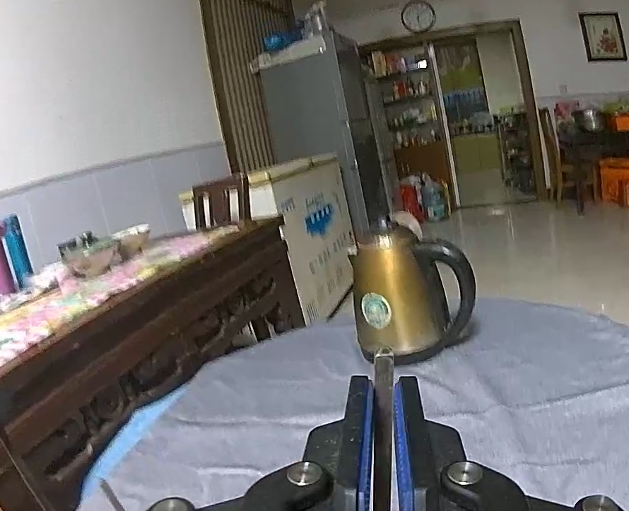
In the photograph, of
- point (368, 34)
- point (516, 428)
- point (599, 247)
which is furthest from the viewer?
point (368, 34)

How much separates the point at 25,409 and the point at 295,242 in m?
1.711

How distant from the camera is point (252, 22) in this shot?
319.1 centimetres

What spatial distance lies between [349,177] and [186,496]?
282.4cm

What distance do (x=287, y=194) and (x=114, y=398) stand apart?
1.564 meters

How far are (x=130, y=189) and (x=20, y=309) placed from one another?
1.290m

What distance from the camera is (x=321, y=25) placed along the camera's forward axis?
9.643ft

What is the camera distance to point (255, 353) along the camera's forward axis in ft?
2.790

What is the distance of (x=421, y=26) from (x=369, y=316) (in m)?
4.503

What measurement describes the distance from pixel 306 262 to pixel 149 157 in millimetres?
1003

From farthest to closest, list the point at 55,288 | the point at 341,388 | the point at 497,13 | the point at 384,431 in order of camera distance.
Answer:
the point at 497,13, the point at 55,288, the point at 341,388, the point at 384,431

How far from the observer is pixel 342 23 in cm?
449.0

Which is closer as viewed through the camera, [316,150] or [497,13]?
[316,150]

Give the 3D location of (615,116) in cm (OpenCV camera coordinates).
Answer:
(267.7, -131.8, 311.0)

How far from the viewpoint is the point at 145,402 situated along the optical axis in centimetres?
71.8

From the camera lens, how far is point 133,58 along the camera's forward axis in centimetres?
202.1

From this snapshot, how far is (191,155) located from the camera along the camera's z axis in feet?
8.109

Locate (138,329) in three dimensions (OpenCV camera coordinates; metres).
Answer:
(-0.318, 0.128, 0.728)

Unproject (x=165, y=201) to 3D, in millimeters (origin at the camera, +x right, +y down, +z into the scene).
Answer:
(-805, -290, 2236)

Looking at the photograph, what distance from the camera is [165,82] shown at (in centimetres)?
226.1

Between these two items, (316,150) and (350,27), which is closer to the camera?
(316,150)

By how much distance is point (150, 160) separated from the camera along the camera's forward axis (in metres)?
2.150
